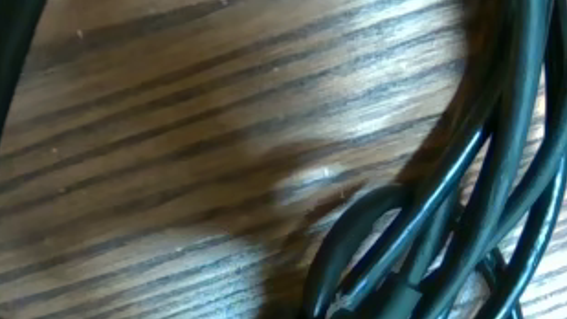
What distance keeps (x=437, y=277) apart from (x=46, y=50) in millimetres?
80

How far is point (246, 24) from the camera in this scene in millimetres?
100

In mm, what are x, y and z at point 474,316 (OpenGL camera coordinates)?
(38, -31, -119)

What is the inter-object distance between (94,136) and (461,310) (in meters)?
0.078

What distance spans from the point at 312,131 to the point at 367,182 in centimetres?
1.5

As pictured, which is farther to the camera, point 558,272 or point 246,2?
point 558,272

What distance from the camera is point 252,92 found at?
0.104 metres

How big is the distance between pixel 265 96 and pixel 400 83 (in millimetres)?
24

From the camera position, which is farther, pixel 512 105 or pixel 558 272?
pixel 558 272

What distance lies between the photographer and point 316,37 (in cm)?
10.2

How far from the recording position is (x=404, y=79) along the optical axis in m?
0.105

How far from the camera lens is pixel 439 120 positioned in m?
0.108

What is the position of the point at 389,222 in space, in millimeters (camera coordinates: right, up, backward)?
(20, -12, -112)

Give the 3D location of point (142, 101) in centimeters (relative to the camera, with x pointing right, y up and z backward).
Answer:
(-2.4, 1.0, -10.2)

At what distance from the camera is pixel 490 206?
0.346ft

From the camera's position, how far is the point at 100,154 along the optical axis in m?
0.105

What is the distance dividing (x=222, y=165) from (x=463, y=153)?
0.043m

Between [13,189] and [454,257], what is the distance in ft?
0.260

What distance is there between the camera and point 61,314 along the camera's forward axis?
4.47 inches

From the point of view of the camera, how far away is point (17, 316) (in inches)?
4.44
